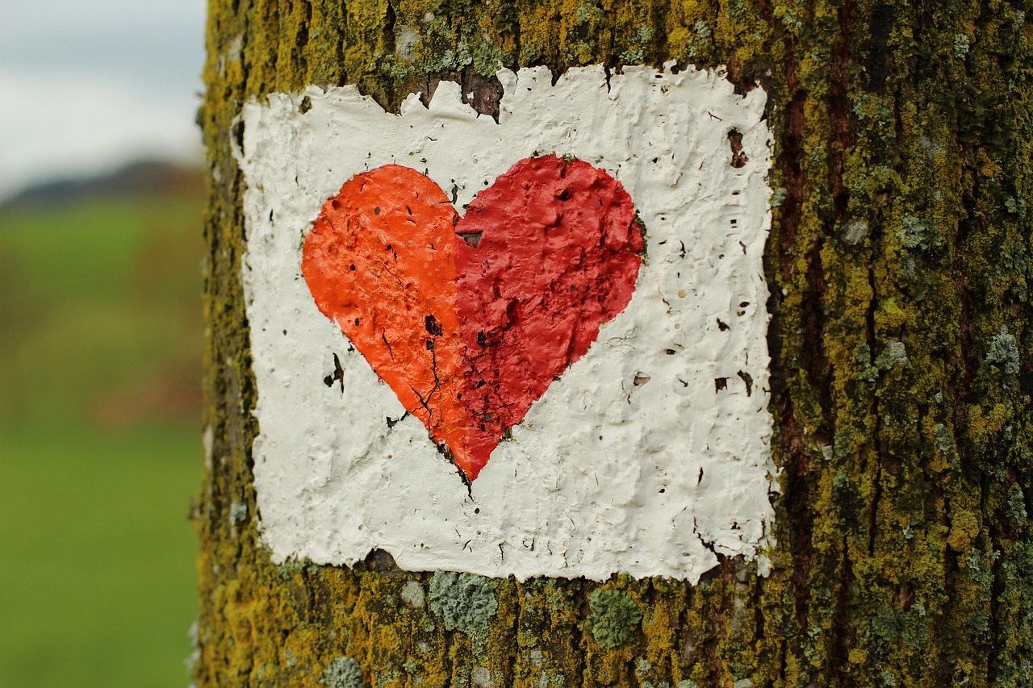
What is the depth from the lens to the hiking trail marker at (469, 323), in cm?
74.1
